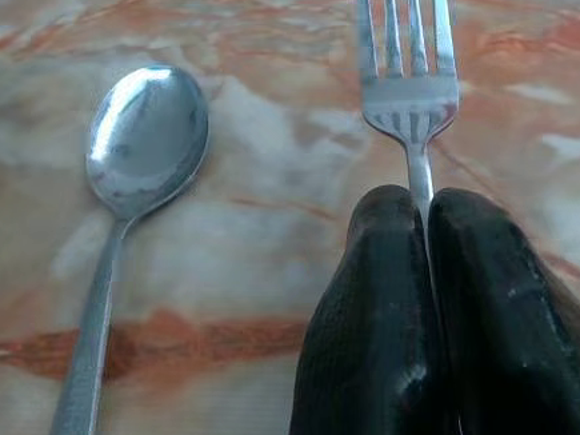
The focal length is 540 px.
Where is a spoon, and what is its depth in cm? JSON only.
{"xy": [150, 124], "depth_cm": 18.3}
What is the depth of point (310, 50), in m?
0.228
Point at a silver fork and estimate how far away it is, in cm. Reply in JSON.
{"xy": [411, 107], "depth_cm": 12.8}
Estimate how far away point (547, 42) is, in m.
0.214
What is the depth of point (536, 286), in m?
0.065
